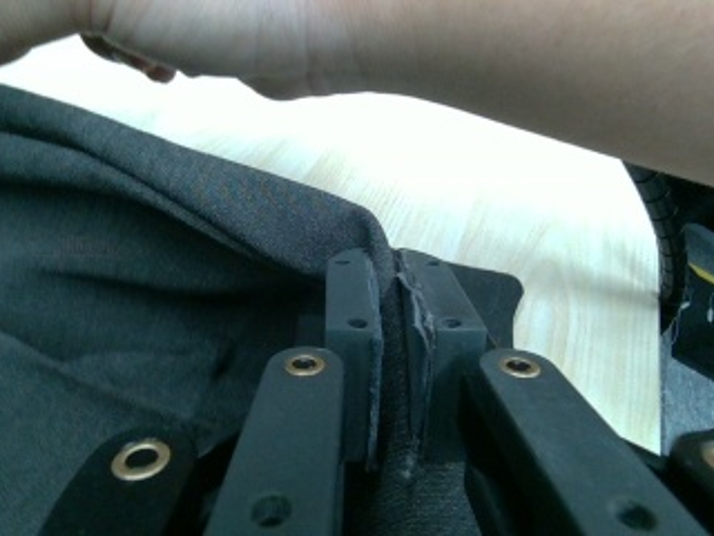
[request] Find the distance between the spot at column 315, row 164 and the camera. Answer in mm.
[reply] 238 mm
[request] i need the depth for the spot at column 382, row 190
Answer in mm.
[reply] 240 mm
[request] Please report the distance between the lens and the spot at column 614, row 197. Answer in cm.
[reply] 28.8 cm
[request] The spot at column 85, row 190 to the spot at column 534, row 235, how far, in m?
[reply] 0.205 m
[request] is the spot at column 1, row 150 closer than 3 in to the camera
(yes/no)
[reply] no
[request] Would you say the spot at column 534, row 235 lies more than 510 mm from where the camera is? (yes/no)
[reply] no
